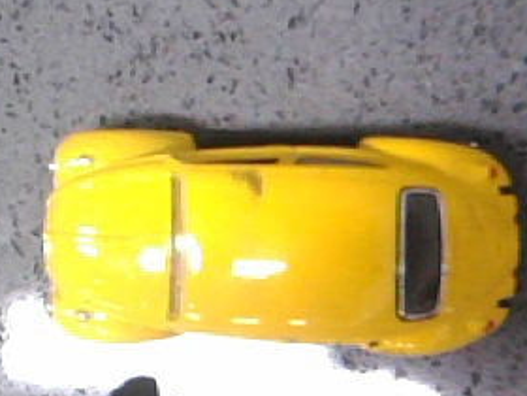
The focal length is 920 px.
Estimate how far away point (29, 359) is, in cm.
22.8
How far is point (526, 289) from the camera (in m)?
0.215
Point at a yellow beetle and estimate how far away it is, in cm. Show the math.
Pixel: (379, 246)
Endpoints: (44, 234), (518, 249)
Size in pixels = √((518 − 44)² + (249 − 234)²) = 474 px
Real size ≈ 10.3 cm
Distance = focal length × real size / size in pixels = 920 × 10.3 / 474 = 20.0 cm
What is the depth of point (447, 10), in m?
0.217
